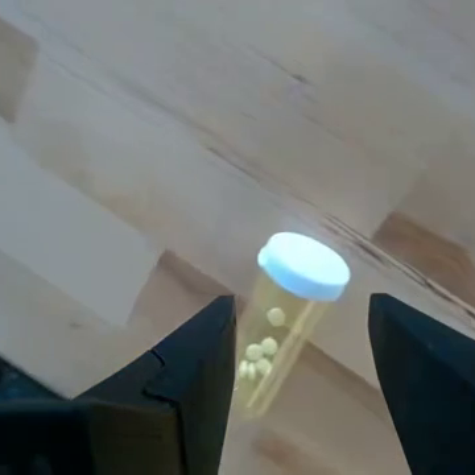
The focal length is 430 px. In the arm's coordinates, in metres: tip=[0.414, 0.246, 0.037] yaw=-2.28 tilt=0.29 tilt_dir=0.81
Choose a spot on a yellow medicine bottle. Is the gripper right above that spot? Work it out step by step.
Yellow medicine bottle: pixel (280, 310)
Spot straight below the gripper: (330, 263)
Offset right in the image ≈ -0.017 m
Offset up in the image ≈ -0.021 m
Image right, in the arm's axes = (cos(yaw), sin(yaw)) = (cos(-2.28), sin(-2.28)) = (-0.651, -0.759)
Image up, in the arm's axes = (-sin(yaw), cos(yaw)) = (0.759, -0.651)
Move = offset right × image right + offset up × image up = -0.017 × (-0.651, -0.759) + (-0.021) × (0.759, -0.651) = (-0.005, 0.027) m
New position = tip + move = (0.414, 0.246) + (-0.005, 0.027) = (0.409, 0.273) m
Length of the move = √((-0.005)² + 0.027²) = 0.027 m
Lined up (within 0.02 m)? 0.027 ≥ 0.02, so no
